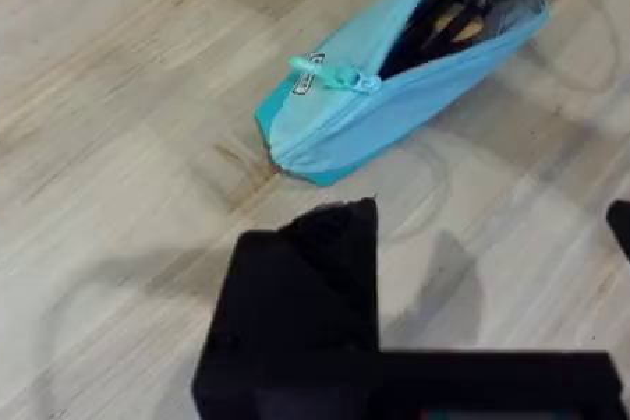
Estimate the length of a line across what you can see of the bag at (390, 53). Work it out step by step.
Real span ≈ 9.1 cm
Opposite edges: (361, 13), (433, 114)
Span in pixels = √((433 − 361)² + (114 − 13)²) = 124 px
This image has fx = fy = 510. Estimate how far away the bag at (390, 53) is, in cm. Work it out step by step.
Distance = focal length × real span ÷ span in pixels = 510 × 9.1 ÷ 124 = 37.4 cm
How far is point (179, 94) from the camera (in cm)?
36.7
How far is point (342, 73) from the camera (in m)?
0.303
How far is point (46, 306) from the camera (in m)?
0.317
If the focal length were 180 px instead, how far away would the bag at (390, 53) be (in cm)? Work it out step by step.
Distance = focal length × real span ÷ span in pixels = 180 × 9.1 ÷ 124 = 13.2 cm
